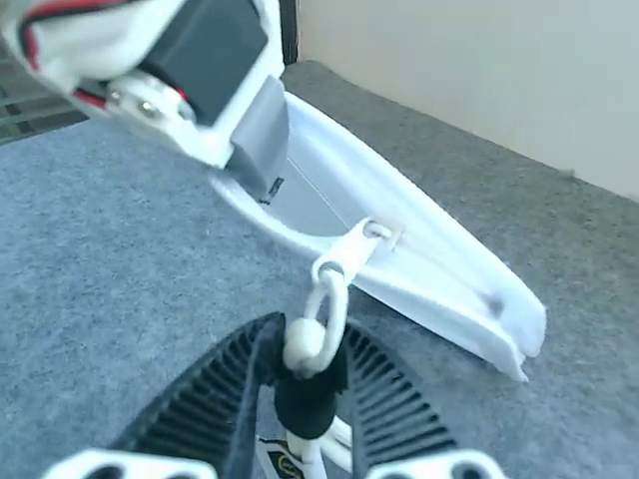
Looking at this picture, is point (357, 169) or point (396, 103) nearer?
point (357, 169)

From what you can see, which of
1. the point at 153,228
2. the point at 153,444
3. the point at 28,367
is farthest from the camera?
the point at 153,228

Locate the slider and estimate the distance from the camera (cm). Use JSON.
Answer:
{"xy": [374, 233], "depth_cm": 11.7}

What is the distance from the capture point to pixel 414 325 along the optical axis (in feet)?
1.003

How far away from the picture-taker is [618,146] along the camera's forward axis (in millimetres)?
415

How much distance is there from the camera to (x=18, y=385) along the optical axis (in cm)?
26.9

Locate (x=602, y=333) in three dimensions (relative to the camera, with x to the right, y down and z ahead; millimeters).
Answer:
(181, 63, 302)

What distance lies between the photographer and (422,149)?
49.6 cm

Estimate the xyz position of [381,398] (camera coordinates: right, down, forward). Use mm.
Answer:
(10, 33, 93)

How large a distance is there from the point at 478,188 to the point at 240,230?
231 millimetres

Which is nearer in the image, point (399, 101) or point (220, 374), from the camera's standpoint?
point (220, 374)

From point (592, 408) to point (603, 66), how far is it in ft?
0.987

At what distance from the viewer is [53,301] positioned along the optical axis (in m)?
0.321

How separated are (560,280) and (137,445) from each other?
33.4 centimetres

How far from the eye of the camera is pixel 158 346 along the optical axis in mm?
292

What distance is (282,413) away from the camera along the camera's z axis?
12.4 cm

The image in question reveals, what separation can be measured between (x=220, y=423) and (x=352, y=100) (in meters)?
0.555

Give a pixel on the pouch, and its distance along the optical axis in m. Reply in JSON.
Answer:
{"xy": [429, 263], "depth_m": 0.116}

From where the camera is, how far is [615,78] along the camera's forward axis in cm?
39.5
